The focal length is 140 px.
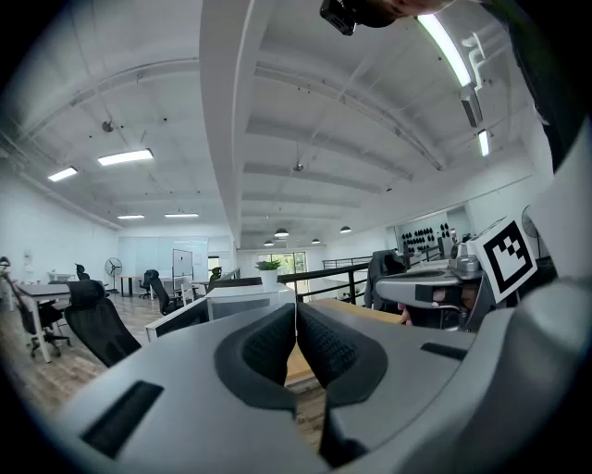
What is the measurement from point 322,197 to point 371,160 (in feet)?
8.421

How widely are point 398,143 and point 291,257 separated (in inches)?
235.72

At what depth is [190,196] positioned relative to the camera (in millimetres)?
4215

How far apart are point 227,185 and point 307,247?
559.9 cm

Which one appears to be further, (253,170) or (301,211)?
(301,211)

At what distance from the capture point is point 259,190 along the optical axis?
4.819 metres

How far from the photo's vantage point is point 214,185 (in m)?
4.082

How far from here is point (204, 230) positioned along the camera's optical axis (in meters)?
5.244

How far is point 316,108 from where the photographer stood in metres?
2.069

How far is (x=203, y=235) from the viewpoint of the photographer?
518.8 centimetres

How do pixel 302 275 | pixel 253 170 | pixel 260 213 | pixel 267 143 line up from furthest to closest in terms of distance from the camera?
pixel 260 213 → pixel 253 170 → pixel 267 143 → pixel 302 275

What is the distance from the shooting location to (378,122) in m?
2.121

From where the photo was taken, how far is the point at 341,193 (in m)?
5.538

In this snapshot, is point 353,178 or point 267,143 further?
point 353,178

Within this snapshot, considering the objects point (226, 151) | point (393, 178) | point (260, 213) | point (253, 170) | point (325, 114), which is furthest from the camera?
point (260, 213)

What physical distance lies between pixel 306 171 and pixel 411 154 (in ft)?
10.976

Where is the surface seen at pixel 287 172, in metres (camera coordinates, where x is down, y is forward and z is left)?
(-1.962, 4.045, 0.286)

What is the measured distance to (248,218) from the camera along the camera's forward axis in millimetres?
6287

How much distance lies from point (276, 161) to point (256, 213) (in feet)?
9.923

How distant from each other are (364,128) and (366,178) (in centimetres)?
238.9

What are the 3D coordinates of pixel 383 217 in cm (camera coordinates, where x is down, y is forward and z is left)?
(-99.3, 637.2, -438.8)

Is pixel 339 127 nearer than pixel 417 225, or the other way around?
pixel 339 127

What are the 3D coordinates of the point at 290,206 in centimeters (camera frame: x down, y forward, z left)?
(-130.0, 599.5, 24.6)
